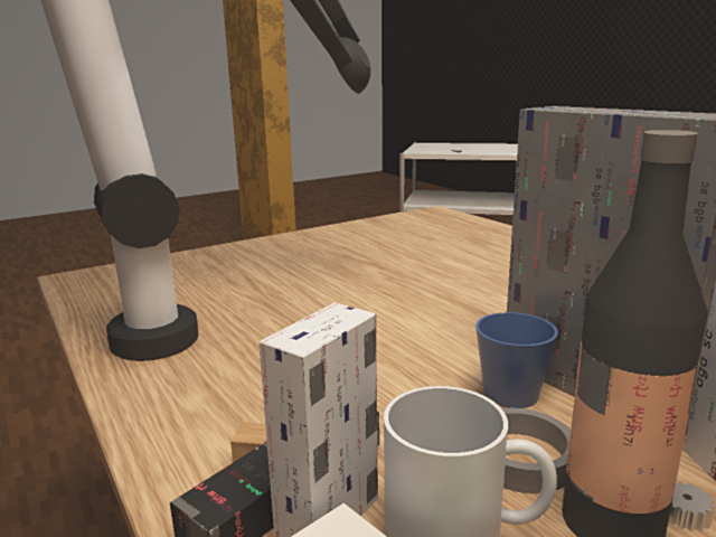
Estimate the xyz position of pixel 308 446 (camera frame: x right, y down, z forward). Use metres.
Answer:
(-0.034, 0.121, 0.396)

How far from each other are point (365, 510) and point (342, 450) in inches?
3.11

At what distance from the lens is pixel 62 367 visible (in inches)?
80.58

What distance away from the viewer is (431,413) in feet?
1.531

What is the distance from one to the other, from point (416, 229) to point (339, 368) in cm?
91.3

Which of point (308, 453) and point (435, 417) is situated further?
point (435, 417)

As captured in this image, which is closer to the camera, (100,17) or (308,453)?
(308,453)

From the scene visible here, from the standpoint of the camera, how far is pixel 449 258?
1100mm

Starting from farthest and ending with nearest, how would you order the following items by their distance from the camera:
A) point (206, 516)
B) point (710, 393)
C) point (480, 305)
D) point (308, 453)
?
point (480, 305) → point (710, 393) → point (206, 516) → point (308, 453)

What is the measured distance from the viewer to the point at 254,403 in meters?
0.638

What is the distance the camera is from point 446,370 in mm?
698

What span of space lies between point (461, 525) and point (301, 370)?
153 millimetres

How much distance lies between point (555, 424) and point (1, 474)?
1.505 meters

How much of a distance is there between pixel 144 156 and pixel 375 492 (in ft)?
1.522

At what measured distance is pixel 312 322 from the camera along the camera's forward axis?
0.423 meters

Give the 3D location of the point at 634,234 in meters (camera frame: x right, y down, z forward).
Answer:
(0.181, -0.022, 0.385)

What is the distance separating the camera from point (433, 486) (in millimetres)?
390

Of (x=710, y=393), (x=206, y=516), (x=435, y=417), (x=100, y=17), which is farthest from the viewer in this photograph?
(x=100, y=17)

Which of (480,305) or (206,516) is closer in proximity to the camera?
(206,516)

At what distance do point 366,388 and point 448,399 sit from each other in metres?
0.068

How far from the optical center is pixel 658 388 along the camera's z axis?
38.4 centimetres

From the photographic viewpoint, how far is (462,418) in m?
0.463

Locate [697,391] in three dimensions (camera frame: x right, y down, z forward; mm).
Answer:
(302, 109, 521)
